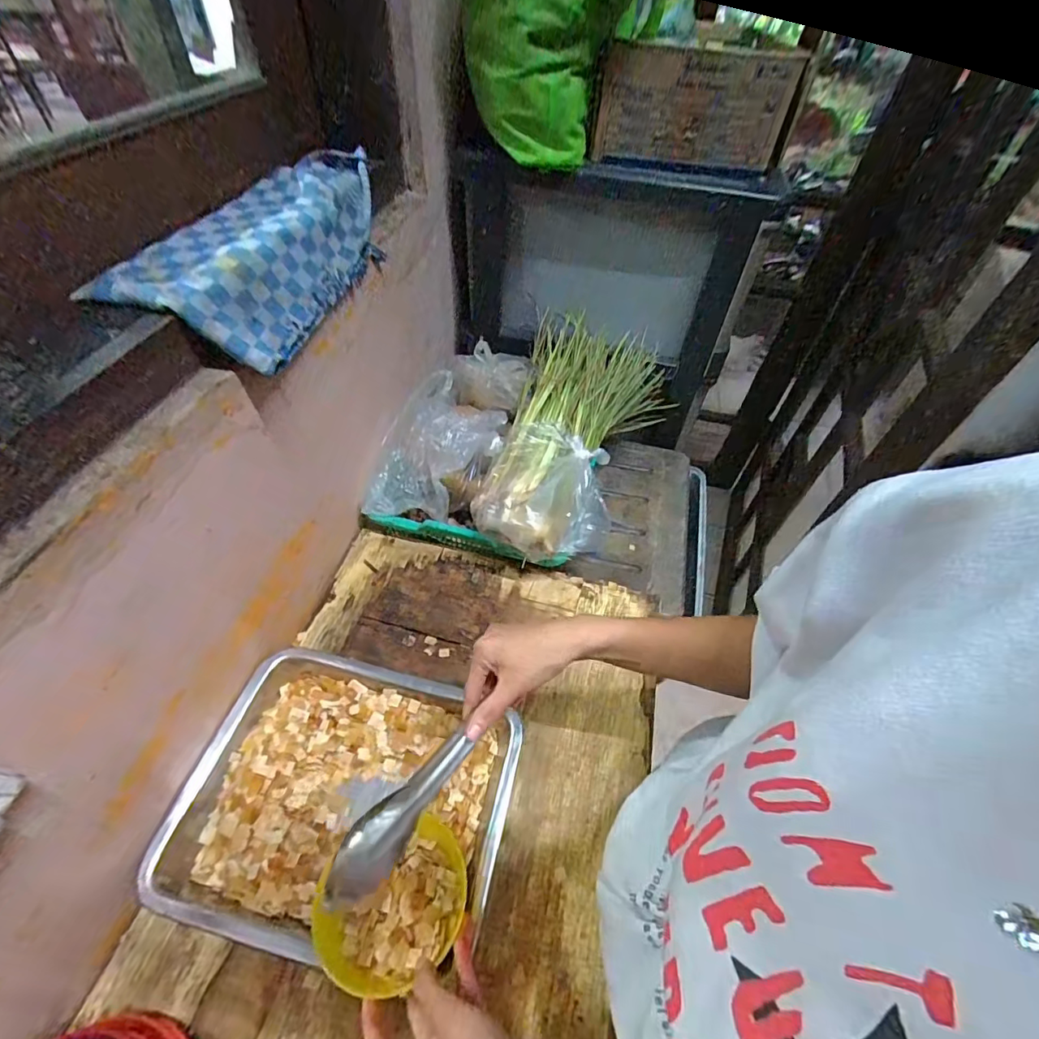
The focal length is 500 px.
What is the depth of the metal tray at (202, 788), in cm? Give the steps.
Edges: (160, 821), (487, 905)
Actual size ~ 33.8 cm
Apparent size = sqrt((487 - 160)**2 + (905 - 821)**2) = 338 px
Distance from the camera = focal length * actual size / apparent size = 500 * 33.8 / 338 = 50.0 cm
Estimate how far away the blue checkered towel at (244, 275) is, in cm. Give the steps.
Edges: (94, 302), (360, 147)
Actual size ~ 31.1 cm
Apparent size = sqrt((360 - 94)**2 + (302 - 147)**2) = 308 px
Distance from the camera = focal length * actual size / apparent size = 500 * 31.1 / 308 = 50.5 cm
